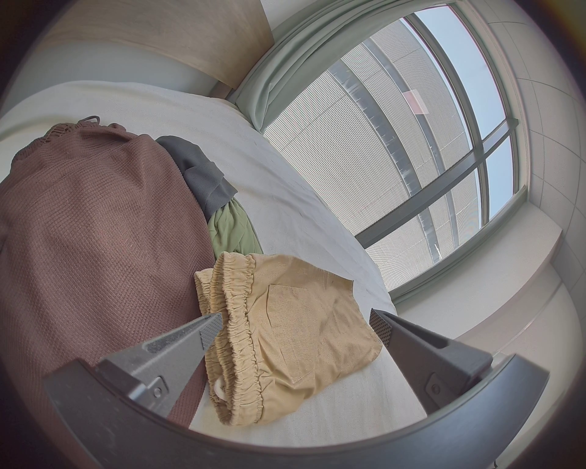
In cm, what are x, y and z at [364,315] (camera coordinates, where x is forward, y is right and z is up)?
(49.8, 25.7, -28.7)

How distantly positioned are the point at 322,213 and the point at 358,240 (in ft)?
2.702

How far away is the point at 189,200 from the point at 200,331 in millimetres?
151

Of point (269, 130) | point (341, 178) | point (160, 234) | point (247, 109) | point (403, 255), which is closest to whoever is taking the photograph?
point (160, 234)

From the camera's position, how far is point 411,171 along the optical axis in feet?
3.657

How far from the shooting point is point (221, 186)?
0.217 metres

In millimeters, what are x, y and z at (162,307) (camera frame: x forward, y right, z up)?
(98, -105, -58)

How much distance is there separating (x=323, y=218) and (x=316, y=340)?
620 mm

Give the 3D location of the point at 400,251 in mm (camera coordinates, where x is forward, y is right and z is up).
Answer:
(1444, 1121, -171)

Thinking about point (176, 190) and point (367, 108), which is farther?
point (367, 108)

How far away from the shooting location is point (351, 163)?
1110 millimetres

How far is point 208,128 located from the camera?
36.3cm

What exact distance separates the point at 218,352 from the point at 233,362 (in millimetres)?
15

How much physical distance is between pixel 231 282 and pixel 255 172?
0.401m

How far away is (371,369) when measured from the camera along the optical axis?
32.4 cm

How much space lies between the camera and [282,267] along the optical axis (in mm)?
199

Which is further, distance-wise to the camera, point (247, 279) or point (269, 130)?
point (269, 130)

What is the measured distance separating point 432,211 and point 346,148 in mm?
1026

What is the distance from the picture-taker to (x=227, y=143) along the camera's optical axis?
1.326ft

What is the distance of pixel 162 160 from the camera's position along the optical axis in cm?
13.7

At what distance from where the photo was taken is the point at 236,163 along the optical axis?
1.247 ft

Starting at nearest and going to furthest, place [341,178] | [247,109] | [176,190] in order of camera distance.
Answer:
[176,190] → [247,109] → [341,178]

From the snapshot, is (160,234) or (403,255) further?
(403,255)
